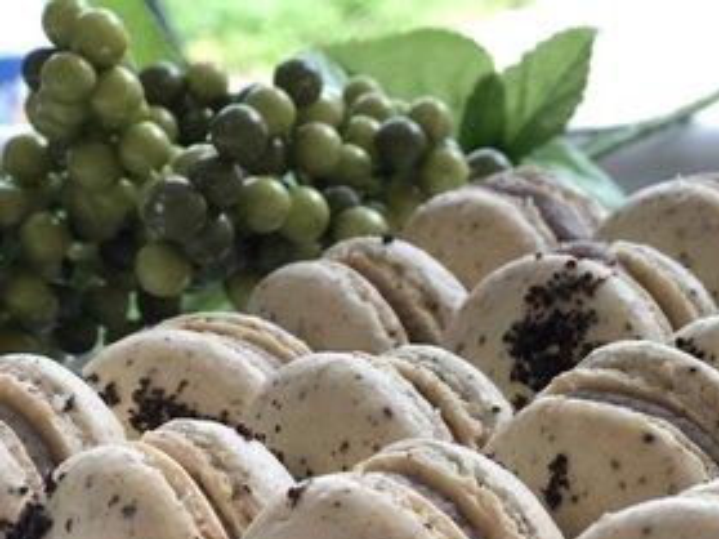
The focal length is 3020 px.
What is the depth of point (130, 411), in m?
0.426
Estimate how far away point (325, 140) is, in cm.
51.7
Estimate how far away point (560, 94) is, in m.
0.598
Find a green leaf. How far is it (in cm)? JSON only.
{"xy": [418, 63], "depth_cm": 60.4}
